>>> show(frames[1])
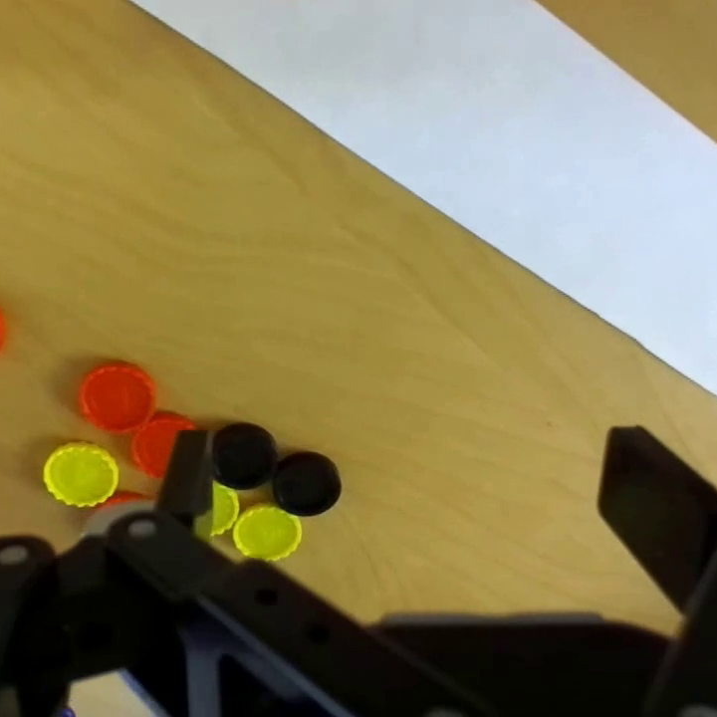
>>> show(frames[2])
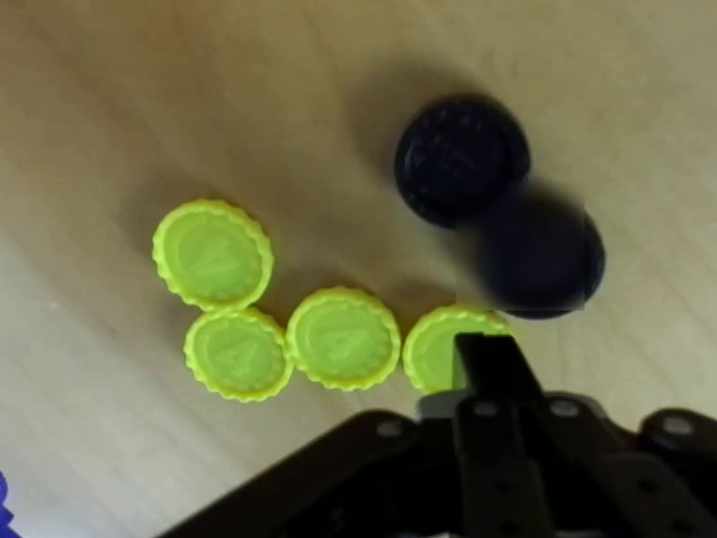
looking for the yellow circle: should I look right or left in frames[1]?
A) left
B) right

A

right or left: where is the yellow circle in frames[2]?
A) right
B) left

B

